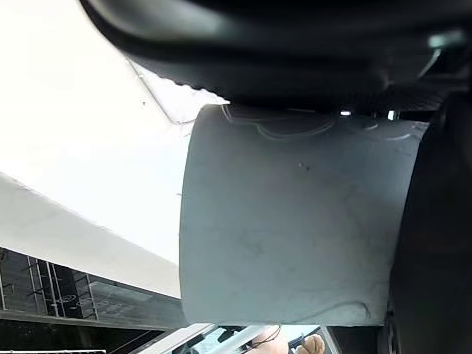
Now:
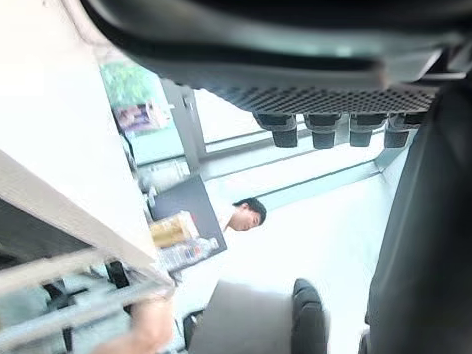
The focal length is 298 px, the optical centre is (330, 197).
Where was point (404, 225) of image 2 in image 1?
moved
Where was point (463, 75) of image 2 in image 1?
on the gripper
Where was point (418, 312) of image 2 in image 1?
on the gripper
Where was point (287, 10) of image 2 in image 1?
on the gripper
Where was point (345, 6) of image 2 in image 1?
on the gripper
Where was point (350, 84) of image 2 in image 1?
on the gripper
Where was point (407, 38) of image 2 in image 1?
on the gripper
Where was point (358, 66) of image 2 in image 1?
on the gripper
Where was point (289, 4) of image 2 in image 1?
on the gripper
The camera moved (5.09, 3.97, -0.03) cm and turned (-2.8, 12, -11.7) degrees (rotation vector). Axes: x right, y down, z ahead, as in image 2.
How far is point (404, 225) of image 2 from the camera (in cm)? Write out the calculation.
Same point in image 1: it moved, so can't triangulate
Depth by eye ≈ 6.0 cm
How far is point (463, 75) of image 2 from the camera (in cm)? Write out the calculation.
Same point in image 1: it moves with the camera, so can't triangulate
Depth by eye ≈ 5.3 cm
